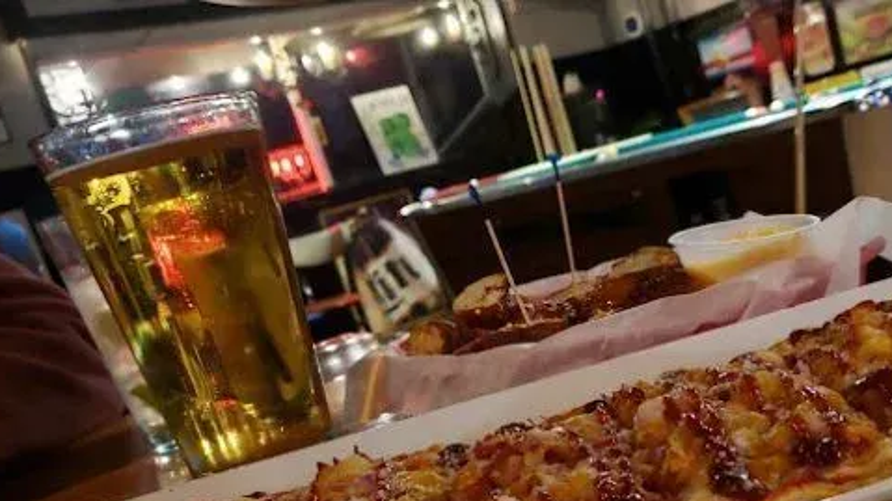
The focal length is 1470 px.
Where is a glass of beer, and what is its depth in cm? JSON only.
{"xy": [196, 272], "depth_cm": 57.8}
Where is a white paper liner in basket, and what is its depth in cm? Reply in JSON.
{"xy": [663, 315], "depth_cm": 58.1}
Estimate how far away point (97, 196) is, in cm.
56.8
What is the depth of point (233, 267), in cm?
58.5
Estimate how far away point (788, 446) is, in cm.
42.3
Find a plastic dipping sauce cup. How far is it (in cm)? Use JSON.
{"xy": [740, 244], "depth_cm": 62.2}
